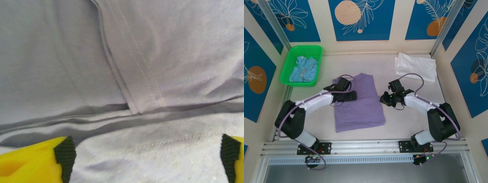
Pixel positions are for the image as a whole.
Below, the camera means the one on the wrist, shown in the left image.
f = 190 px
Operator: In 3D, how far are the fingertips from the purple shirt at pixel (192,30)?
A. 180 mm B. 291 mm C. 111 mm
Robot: C
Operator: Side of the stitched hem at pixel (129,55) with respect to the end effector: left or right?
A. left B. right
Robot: A
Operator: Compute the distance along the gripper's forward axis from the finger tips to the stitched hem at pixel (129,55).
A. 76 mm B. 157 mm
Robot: A
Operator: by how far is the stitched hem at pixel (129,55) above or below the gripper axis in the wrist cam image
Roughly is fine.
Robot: 19 mm up.
